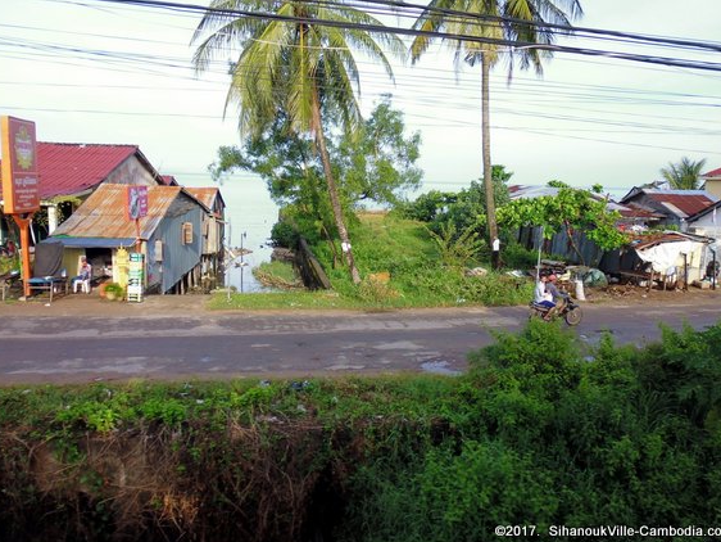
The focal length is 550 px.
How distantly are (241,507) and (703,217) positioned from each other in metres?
20.8

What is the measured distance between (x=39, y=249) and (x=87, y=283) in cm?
155

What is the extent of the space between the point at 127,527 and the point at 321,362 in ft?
12.6

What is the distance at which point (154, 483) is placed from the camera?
6481 mm

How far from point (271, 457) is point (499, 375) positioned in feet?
10.3

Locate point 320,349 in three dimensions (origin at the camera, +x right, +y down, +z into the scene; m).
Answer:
(-0.76, 1.49, 10.33)

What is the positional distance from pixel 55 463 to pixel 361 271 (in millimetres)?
13918

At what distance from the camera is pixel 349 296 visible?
615 inches

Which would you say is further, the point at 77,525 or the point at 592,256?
the point at 592,256

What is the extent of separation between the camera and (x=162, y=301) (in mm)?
15185

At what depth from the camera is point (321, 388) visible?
26.1 feet

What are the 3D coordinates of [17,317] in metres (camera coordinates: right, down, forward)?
(-7.94, 1.08, 12.81)

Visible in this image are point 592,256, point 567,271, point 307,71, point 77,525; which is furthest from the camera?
point 592,256

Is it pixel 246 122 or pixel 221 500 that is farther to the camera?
pixel 246 122

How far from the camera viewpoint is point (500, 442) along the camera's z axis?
6265 mm

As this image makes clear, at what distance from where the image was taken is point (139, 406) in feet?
23.2

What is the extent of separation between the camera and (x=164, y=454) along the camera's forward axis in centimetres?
658

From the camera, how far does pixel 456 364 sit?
9571 mm

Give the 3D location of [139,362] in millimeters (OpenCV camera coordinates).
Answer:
(-3731, 1547, 9301)

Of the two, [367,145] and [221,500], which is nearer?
[221,500]

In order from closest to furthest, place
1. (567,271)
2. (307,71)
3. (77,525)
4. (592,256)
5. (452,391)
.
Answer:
(77,525)
(452,391)
(307,71)
(567,271)
(592,256)

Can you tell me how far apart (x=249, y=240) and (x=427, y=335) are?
3502cm

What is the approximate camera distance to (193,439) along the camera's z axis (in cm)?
675
